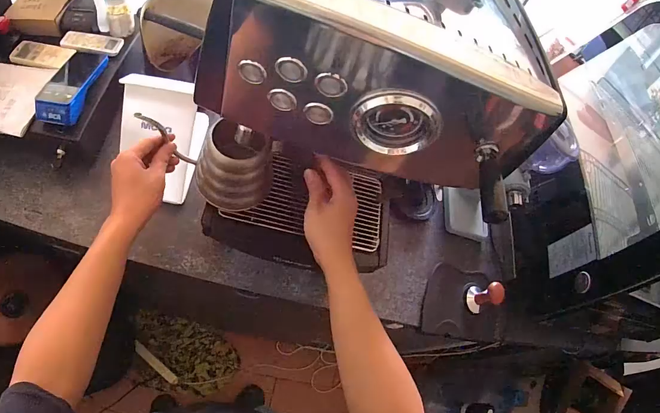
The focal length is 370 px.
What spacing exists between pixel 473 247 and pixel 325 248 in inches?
19.87

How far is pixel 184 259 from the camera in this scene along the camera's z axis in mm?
588

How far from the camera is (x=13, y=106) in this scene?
0.466m

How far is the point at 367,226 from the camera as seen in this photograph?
0.586m

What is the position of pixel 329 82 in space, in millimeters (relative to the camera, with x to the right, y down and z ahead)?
(3, -84, 242)

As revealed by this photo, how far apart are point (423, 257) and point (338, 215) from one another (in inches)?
14.39

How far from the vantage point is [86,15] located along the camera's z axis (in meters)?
0.568

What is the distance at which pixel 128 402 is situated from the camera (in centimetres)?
108.3

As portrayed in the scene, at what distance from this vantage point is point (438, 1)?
0.325 m

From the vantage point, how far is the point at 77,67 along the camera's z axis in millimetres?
745

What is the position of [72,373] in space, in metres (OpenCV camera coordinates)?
(-0.257, 0.178, 0.284)

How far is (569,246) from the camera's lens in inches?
24.74

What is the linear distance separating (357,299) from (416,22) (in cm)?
31.7

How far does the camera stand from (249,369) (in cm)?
135.0

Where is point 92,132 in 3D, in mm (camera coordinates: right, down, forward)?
(-435, -145, 575)
